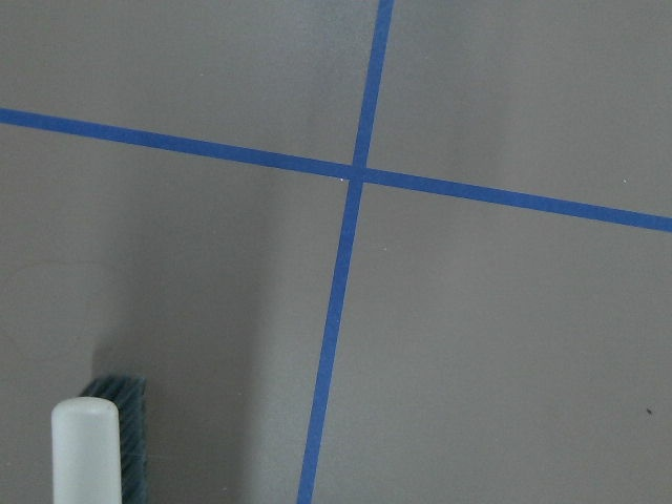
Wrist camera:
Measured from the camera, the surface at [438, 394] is 0.34 meters away.
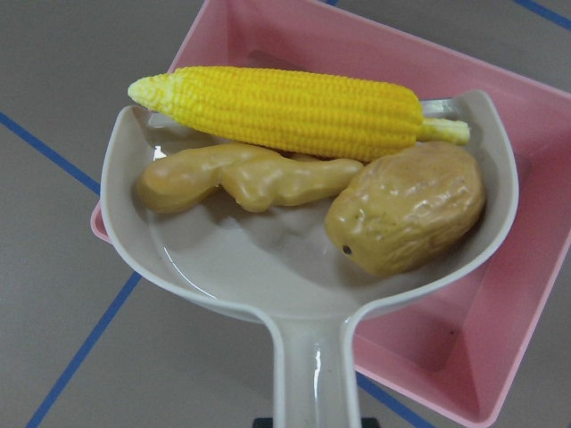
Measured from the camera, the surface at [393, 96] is 0.21 meters away.
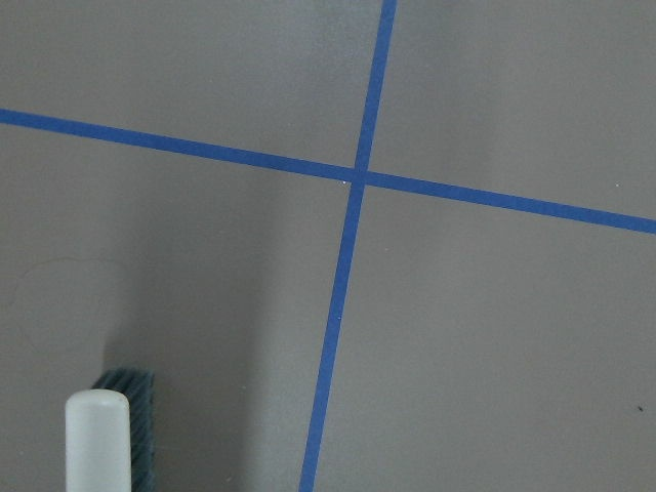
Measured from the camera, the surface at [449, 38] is 0.34 meters away.
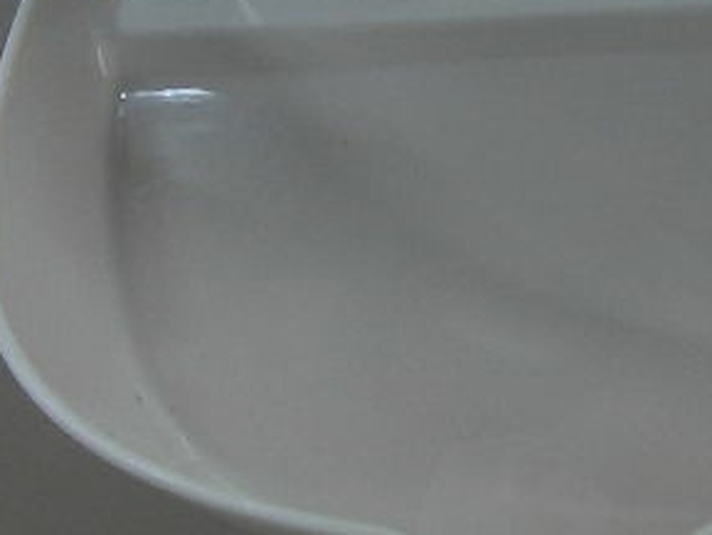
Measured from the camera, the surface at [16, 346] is 0.20 meters away.
